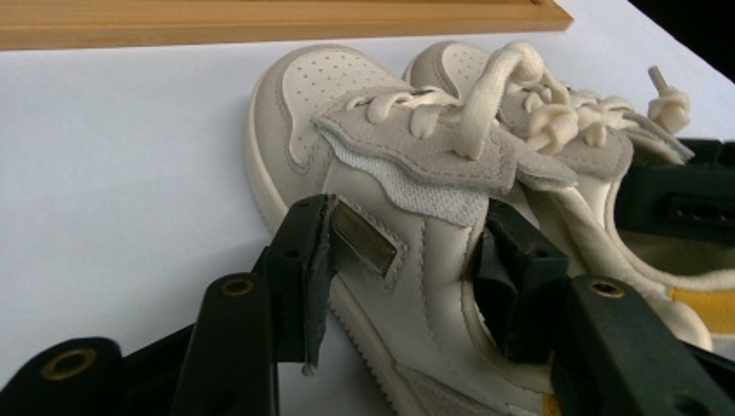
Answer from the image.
Which is closer: the spot at pixel (260, 66), the spot at pixel (647, 247)? The spot at pixel (647, 247).
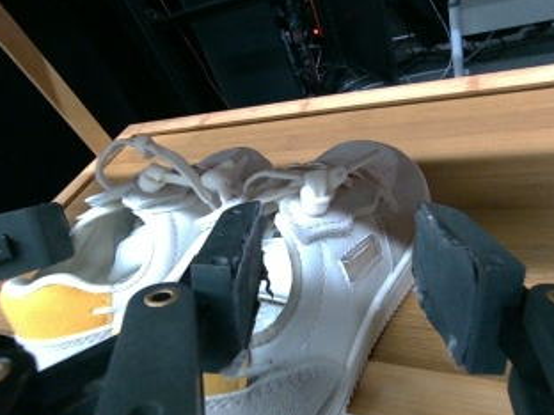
Which is closer: the spot at pixel (439, 371), the spot at pixel (281, 23)? The spot at pixel (439, 371).
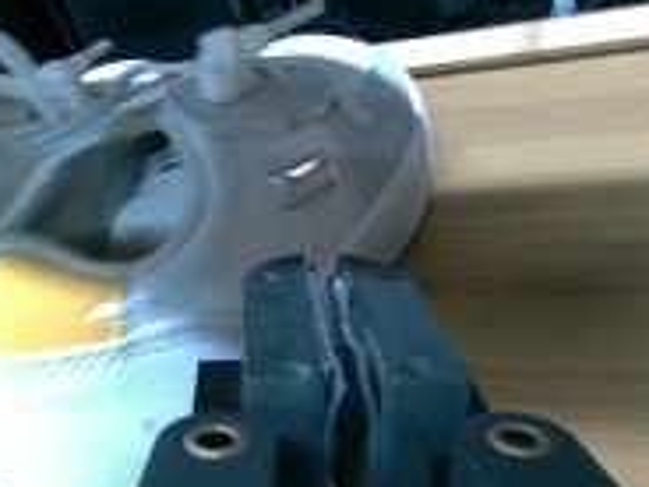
Which is closer: the spot at pixel (559, 259), the spot at pixel (340, 1)? The spot at pixel (559, 259).
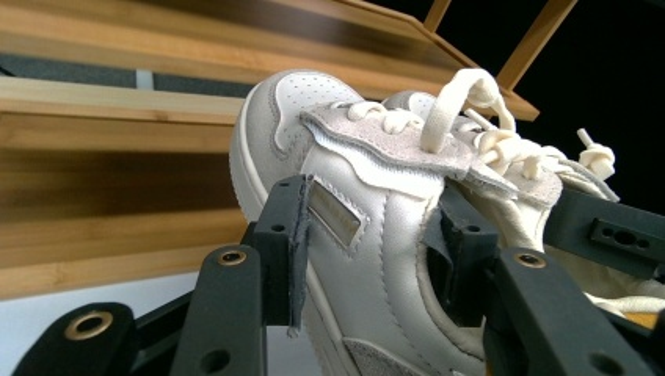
Which is closer: the spot at pixel (127, 249), the spot at pixel (143, 159)? The spot at pixel (127, 249).
